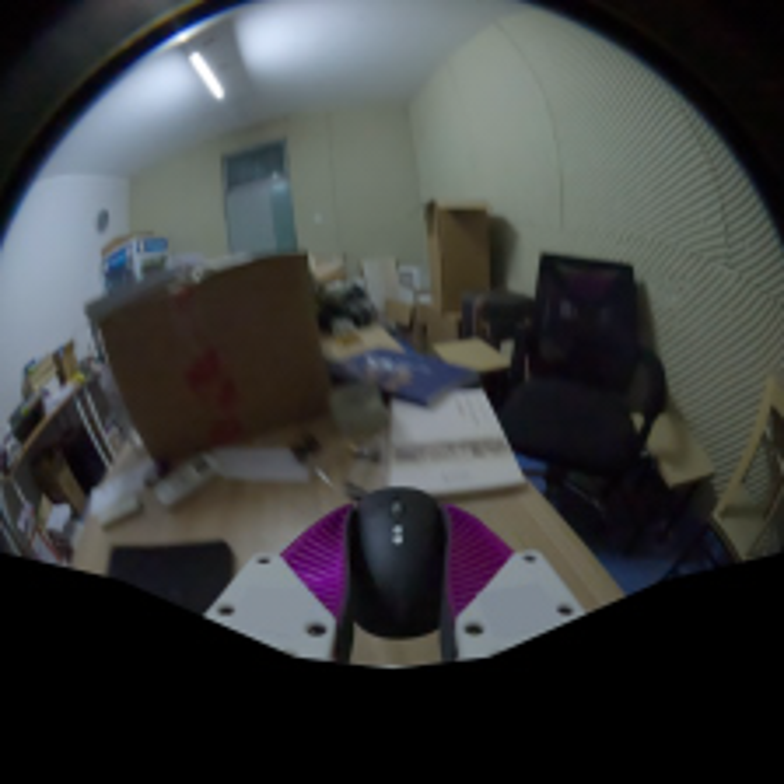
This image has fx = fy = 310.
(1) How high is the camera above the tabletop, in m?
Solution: 0.293 m.
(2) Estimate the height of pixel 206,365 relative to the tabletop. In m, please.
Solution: 0.159 m.
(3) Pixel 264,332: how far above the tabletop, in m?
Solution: 0.185 m.
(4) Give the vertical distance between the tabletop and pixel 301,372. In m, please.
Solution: 0.098 m.
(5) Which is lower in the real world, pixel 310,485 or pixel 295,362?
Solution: Pixel 310,485.
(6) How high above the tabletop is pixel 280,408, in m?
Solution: 0.041 m.
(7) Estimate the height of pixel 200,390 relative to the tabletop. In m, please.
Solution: 0.120 m.
